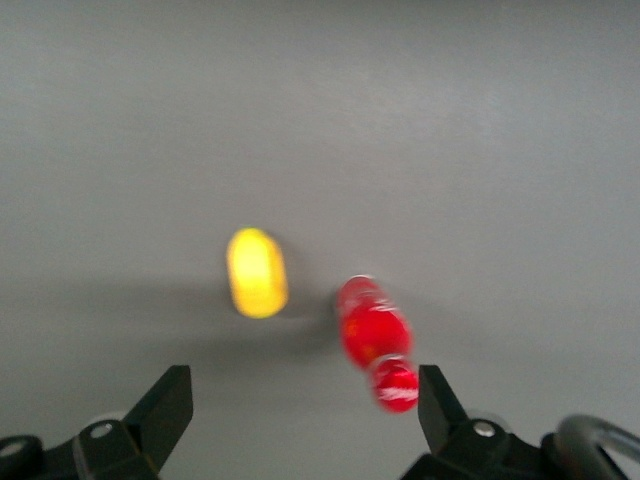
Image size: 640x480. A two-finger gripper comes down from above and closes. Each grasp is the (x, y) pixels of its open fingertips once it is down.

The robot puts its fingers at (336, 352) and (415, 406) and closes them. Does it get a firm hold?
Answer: Yes

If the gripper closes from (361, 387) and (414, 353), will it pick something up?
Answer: Yes

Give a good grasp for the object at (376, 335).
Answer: [[335, 354], [432, 371]]

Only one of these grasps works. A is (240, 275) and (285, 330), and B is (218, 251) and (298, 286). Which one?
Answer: B

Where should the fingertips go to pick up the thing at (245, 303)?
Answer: [[225, 272], [290, 268]]

